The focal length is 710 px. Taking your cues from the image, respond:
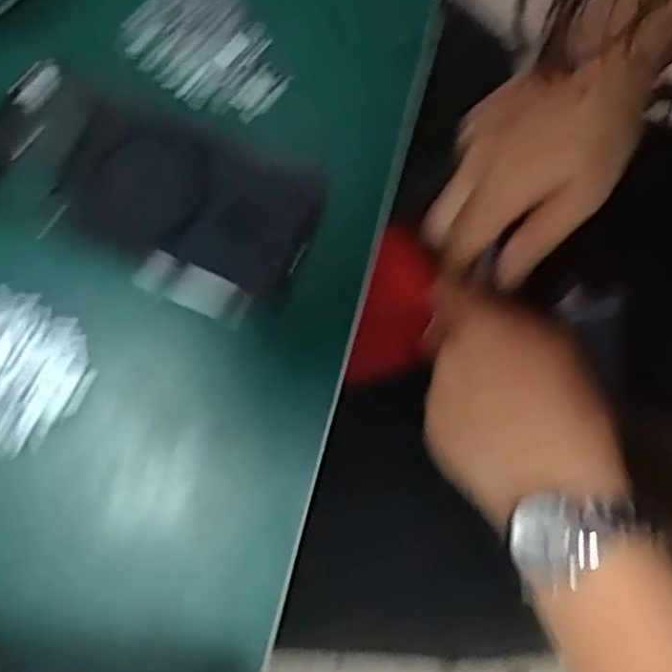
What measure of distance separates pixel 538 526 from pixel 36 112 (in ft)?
0.899

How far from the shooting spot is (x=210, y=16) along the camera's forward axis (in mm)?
333

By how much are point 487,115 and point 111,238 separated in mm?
201

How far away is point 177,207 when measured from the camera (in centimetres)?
31.2

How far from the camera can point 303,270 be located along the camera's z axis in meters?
0.351

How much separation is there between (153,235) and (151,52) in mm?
94

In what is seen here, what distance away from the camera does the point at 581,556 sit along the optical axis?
0.293 m

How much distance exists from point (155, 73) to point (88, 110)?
0.040m

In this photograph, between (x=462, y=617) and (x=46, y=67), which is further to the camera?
(x=462, y=617)

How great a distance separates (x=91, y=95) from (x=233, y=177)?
77 mm

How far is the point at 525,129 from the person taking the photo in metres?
0.341

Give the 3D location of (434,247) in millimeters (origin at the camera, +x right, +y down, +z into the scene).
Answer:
(54, -50, 398)

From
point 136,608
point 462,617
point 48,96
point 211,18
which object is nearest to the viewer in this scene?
point 48,96

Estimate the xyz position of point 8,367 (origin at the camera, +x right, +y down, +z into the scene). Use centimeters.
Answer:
(-14.0, 1.4, 29.5)

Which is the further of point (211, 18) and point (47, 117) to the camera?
point (211, 18)

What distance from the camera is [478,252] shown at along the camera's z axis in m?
0.381

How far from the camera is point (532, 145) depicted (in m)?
0.341

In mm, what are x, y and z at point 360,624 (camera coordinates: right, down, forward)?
(14, 194, 526)

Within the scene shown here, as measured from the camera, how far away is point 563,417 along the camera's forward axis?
31.6 centimetres

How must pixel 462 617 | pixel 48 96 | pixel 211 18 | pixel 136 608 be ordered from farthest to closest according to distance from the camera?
1. pixel 462 617
2. pixel 136 608
3. pixel 211 18
4. pixel 48 96

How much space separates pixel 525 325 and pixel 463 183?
3.28 inches

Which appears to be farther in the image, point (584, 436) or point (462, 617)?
point (462, 617)

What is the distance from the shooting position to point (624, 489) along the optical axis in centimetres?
30.2
